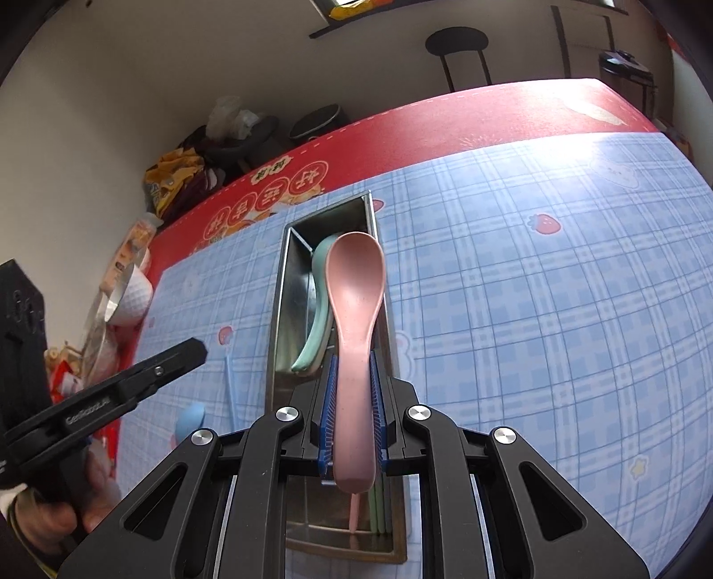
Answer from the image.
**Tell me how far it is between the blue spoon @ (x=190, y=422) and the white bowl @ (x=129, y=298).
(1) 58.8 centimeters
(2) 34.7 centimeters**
(2) 34.7 centimeters

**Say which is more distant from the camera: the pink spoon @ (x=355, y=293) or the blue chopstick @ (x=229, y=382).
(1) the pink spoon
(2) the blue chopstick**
(2) the blue chopstick

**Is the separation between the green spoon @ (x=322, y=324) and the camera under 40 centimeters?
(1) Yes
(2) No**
(1) Yes

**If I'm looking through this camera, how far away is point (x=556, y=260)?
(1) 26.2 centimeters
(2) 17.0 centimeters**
(2) 17.0 centimeters

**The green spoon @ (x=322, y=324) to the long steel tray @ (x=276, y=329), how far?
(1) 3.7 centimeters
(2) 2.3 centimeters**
(1) 3.7 centimeters

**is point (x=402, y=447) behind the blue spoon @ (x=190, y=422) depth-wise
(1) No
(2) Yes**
(1) No

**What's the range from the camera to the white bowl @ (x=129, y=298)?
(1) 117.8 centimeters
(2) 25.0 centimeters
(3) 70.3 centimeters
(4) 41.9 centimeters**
(4) 41.9 centimeters

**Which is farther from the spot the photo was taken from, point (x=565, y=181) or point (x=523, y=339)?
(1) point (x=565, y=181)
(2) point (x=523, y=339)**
(1) point (x=565, y=181)

